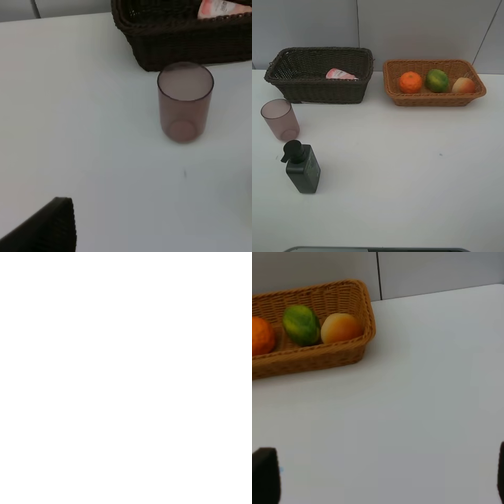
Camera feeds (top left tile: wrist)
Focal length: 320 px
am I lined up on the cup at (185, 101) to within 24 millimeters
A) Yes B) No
B) No
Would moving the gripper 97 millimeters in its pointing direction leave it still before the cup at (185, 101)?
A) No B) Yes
B) Yes
